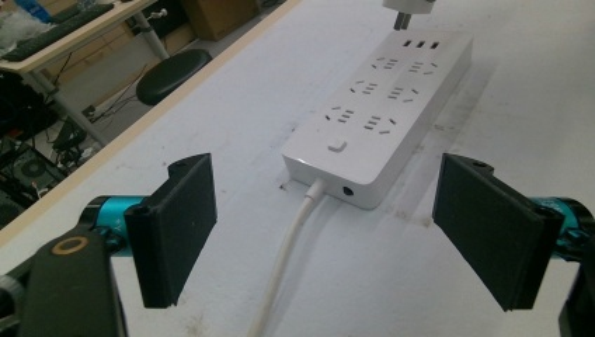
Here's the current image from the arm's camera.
### Tell me if the power strip would slide into a 190 mm opening without touching the sides.
Yes.

### Need depth of the power strip from the camera. (in millimeters) Roughly is fine. Leave out the unit.
233

